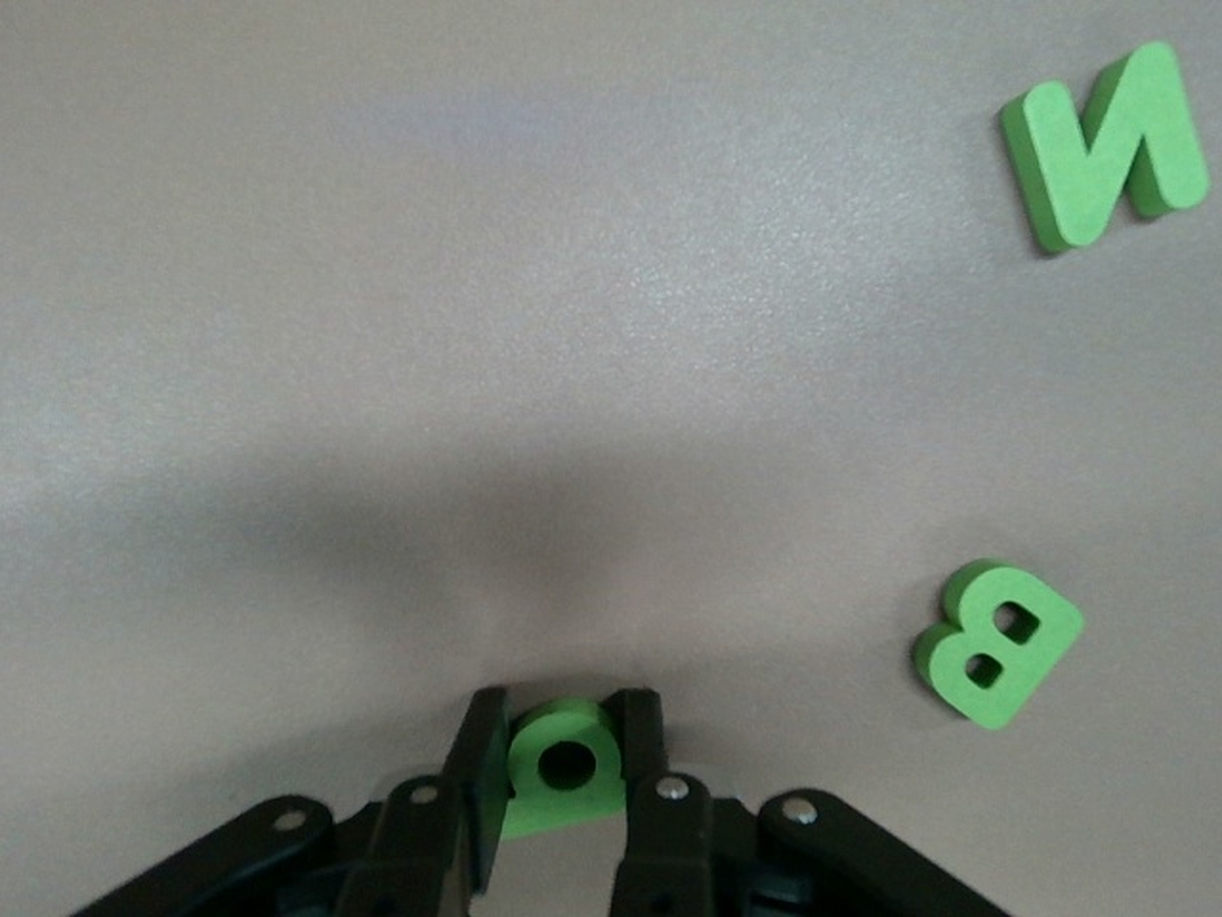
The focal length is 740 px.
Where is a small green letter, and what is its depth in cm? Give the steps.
Pixel: (986, 663)
Endpoints: (943, 696), (1036, 580)
Size in pixels = √((1036 - 943)² + (696 - 580)²) = 149 px
True size ≈ 3.0 cm
Depth = focal length × true size / size in pixels = 740 × 3.0 / 149 = 14.9 cm
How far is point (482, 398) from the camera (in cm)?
14.8
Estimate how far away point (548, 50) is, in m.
0.142
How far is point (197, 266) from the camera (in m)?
0.145
